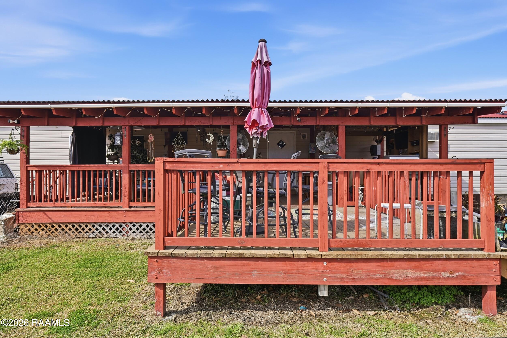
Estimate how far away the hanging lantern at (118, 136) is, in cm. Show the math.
Edge pixels: (118, 128), (118, 145)
Real size ≈ 37.2 cm
Apparent size = 145 - 128 = 17 px
Focal length ≈ 310 px
Distance from the camera = focal length * real size / apparent size = 310 * 37.2 / 17 = 678.4 cm
